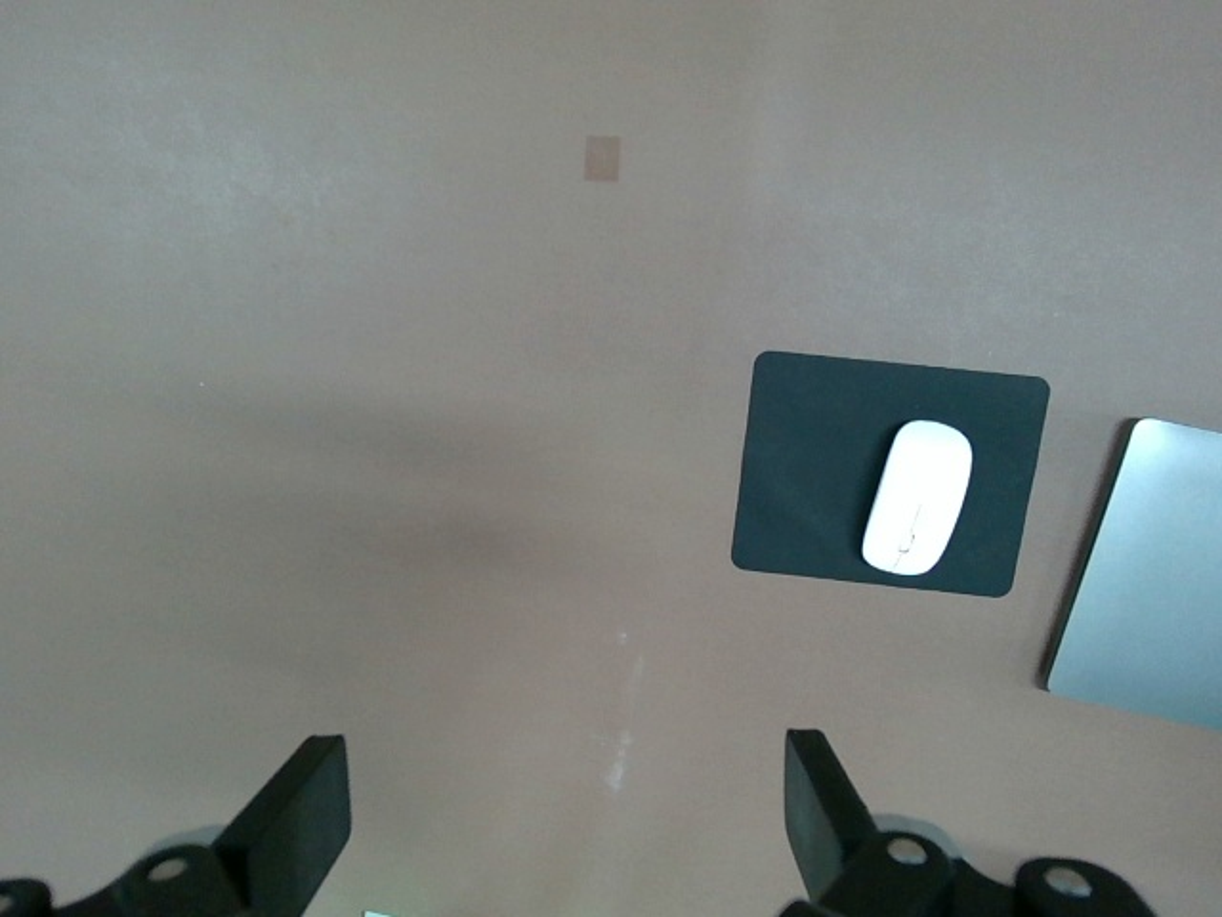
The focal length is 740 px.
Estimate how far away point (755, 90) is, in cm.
49.5
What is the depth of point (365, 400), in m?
0.56
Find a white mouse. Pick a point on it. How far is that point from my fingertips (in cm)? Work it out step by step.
Where the fingertips would meet: pixel (570, 746), depth ~ 16.4 cm
White mouse: pixel (923, 488), depth ~ 51.2 cm
Ahead = object depth - fingertip depth = 51.2 - 16.4 = 34.8 cm
Right of the fingertips ~ 22.3 cm
Down from the fingertips ~ -4.7 cm
Straight-line distance = sqrt(ahead**2 + right**2 + down**2) = sqrt(34.8**2 + 22.3**2 + (-4.7)**2) = 41.6 cm
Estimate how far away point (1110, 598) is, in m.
0.53
